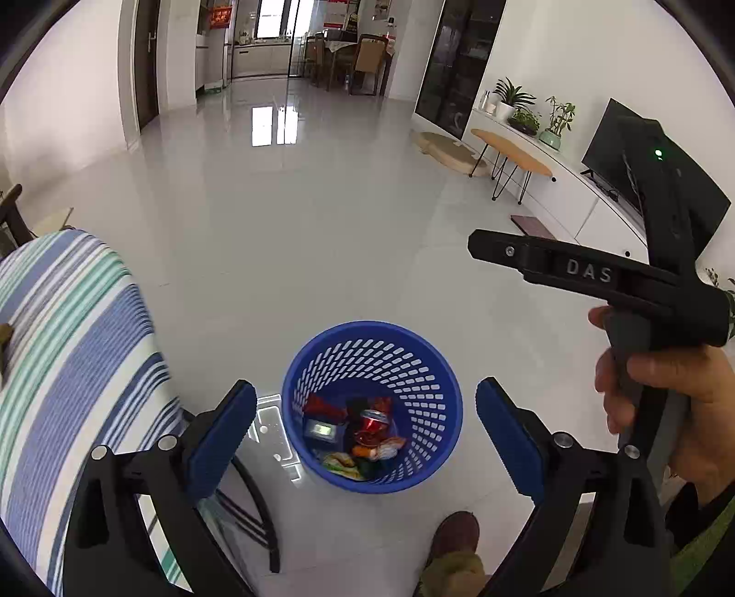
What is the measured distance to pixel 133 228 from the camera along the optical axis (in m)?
0.833

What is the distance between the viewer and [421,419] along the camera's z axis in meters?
0.480

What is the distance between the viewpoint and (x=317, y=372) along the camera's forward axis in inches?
18.13

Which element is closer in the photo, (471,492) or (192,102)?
(471,492)

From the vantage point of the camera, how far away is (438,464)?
322 mm

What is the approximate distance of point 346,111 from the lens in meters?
2.210

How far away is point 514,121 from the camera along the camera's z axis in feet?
4.597

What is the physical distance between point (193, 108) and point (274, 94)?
3.277ft

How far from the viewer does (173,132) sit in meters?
1.575

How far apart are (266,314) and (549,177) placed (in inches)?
64.70

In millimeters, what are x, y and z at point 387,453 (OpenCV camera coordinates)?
(38, 273, 480)

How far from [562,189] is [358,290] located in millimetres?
1348

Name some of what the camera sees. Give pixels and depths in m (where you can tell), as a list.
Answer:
- glossy floor [269,126]: 1.701 m
- striped tablecloth [69,367]

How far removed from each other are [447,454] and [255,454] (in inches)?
15.48

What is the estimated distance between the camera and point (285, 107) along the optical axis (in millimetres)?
2116

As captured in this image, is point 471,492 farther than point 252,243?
No

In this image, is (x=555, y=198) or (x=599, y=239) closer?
(x=599, y=239)

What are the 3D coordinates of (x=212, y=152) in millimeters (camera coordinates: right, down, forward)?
(-938, -944, 1328)
